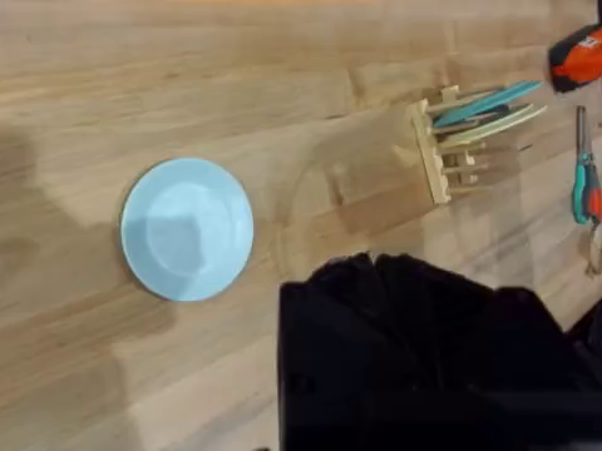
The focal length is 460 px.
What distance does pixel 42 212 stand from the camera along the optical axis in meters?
0.295

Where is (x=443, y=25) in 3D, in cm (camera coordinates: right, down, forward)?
(17.6, -24.9, 58.5)

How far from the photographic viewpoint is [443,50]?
1.923 ft

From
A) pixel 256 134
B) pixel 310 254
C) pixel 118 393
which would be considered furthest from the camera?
pixel 310 254

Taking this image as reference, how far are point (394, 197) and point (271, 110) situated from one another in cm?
19.0

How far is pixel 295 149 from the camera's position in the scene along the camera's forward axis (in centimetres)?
43.6

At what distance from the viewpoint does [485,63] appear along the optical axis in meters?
0.651

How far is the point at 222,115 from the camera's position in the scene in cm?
38.5

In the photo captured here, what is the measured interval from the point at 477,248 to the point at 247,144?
0.393m

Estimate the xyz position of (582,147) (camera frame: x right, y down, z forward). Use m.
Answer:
(0.502, -0.140, 0.857)

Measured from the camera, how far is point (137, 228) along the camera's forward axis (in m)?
0.333

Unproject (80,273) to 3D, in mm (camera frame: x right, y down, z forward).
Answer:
(-155, 34, 312)

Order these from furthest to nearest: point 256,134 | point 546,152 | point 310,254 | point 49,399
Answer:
point 546,152 > point 310,254 > point 256,134 > point 49,399

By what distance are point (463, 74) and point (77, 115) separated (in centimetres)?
49.3

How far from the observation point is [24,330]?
0.289m

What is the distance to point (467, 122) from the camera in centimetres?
50.4

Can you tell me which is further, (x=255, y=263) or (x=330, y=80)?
(x=330, y=80)

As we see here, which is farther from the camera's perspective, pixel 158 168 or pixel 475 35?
pixel 475 35

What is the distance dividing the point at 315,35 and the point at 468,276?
0.380 metres

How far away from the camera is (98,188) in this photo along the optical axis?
0.319 m

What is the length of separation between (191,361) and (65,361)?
98 mm

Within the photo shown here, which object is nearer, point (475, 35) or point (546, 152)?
point (475, 35)

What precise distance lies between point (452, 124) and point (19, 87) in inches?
16.58
